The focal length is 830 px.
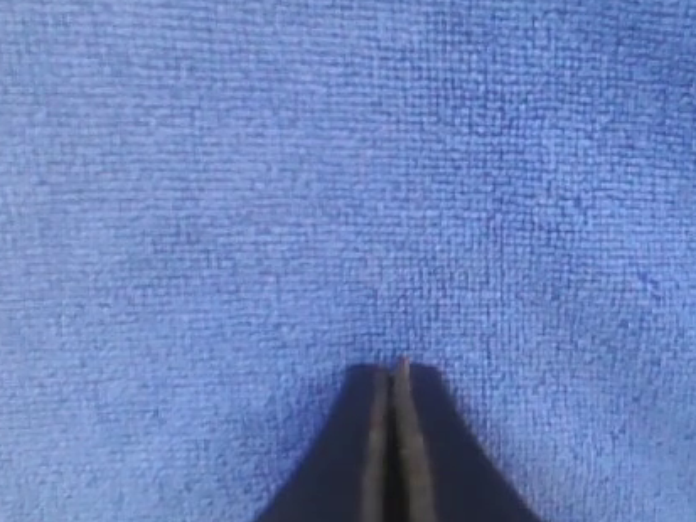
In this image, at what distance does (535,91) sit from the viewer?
10.7 cm

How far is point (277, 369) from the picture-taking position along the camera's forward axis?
0.115m

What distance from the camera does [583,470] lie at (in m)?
0.124

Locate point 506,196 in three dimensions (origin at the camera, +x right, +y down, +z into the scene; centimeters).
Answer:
(2.1, -0.9, 11.0)

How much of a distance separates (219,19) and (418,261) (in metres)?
0.041

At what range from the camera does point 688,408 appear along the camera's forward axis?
0.400ft

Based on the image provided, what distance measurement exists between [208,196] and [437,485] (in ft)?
0.152

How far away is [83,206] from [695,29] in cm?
8.2

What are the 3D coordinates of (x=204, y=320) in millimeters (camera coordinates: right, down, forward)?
(-19, 8, 112)

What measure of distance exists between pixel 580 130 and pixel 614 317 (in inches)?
1.07

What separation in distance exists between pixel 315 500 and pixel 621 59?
67 mm

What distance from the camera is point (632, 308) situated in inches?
4.57

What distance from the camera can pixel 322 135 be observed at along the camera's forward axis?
0.347 feet

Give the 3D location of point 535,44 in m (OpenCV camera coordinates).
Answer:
(0.024, -0.028, 0.105)

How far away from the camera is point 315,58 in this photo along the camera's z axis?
10.3cm

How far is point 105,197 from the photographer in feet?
0.346

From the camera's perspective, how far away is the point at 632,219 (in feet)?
0.370
